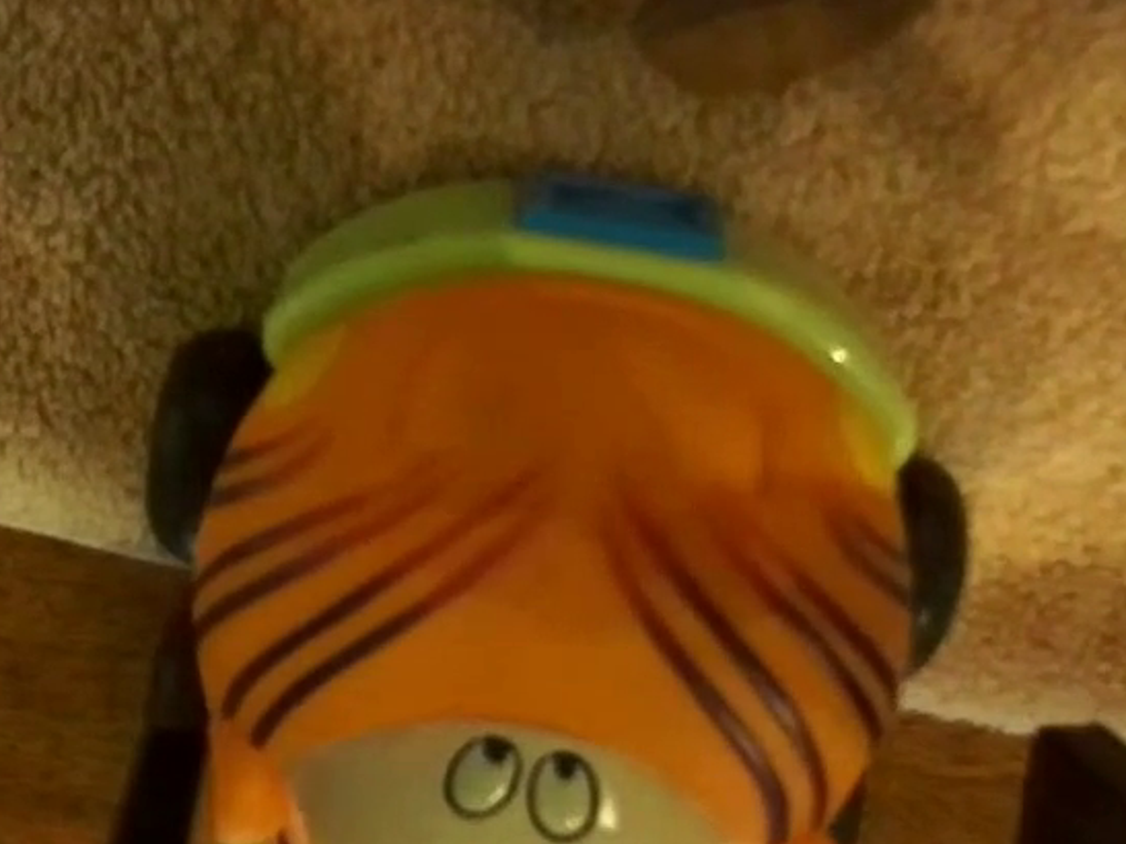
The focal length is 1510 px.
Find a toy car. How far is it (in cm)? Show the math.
Location: (558, 523)
Endpoints: (197, 506), (869, 766)
Apparent span = sqrt((869 - 197)**2 + (766 - 506)**2) = 721 px
Actual span ~ 7.6 cm
Distance = focal length * actual span / apparent span = 1510 * 7.6 / 721 = 15.9 cm
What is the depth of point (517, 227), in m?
0.16
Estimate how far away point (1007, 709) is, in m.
0.20
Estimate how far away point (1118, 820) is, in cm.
14.0
